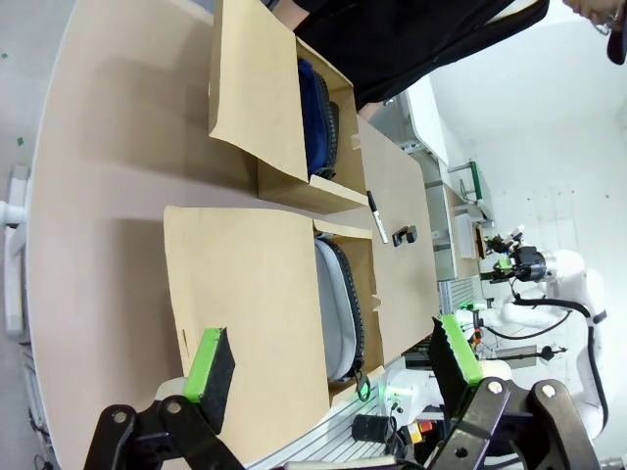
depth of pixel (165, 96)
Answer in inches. 14.8
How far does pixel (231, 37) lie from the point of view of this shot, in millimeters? 325
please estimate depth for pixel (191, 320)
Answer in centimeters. 28.8
